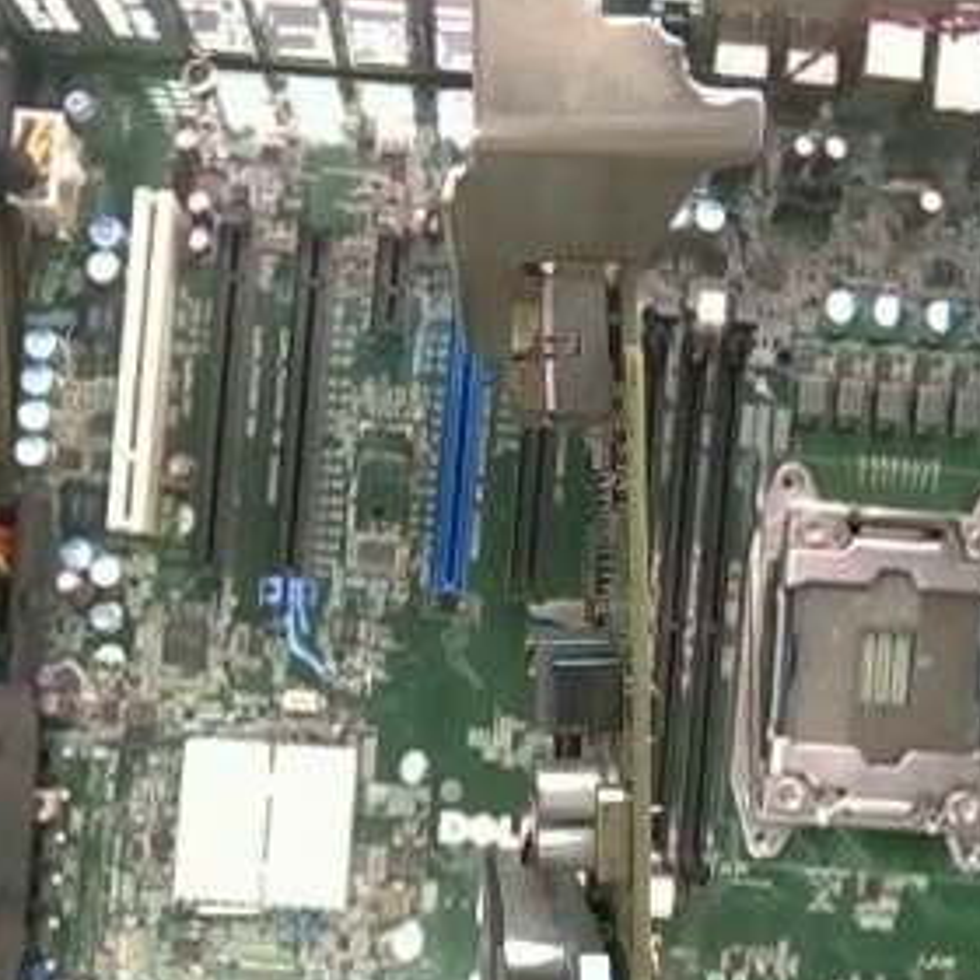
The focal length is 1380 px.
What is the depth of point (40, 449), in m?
0.349
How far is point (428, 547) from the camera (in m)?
0.360
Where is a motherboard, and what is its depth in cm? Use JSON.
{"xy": [943, 355], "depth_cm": 36.3}
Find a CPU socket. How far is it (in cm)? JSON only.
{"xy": [890, 617], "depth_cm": 36.1}
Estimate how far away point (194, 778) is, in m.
0.352
